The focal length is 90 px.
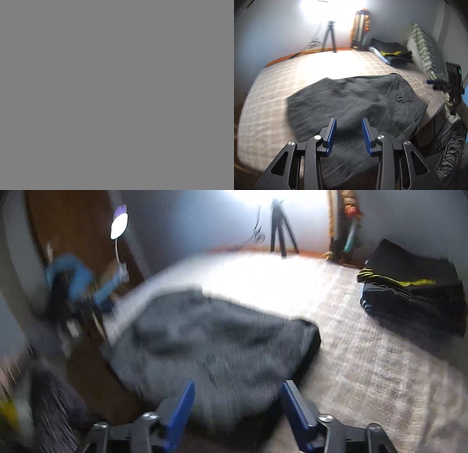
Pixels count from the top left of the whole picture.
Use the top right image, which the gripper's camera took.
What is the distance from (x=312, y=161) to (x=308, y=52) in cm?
54.7

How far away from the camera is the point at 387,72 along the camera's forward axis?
16.30 inches

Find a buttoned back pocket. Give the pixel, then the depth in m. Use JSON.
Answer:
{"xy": [401, 99], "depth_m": 0.260}

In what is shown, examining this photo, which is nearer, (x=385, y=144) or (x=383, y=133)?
(x=385, y=144)

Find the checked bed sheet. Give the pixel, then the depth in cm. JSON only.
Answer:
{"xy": [282, 81], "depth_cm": 28.5}

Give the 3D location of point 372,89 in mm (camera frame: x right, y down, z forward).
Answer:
(72, -24, 273)

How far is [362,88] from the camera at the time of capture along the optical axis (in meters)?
0.272

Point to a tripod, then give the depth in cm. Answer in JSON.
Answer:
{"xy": [331, 25], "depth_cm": 35.2}

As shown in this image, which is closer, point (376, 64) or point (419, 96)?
point (419, 96)

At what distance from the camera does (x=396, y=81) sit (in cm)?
31.8

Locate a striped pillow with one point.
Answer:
[424, 48]

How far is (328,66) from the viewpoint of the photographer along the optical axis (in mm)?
370

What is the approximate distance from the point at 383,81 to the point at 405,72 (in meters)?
0.303

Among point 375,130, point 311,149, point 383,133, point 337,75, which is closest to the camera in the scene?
point 311,149

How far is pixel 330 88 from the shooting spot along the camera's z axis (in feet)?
0.837

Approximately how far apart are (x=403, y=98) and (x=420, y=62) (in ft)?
2.007

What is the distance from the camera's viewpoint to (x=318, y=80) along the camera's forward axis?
309mm

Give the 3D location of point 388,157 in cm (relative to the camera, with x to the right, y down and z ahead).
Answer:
(2.8, 4.4, 5.0)

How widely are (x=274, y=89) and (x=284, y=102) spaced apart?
0.100 m

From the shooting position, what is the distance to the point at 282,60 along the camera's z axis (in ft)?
1.296

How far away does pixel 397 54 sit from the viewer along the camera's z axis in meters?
0.445
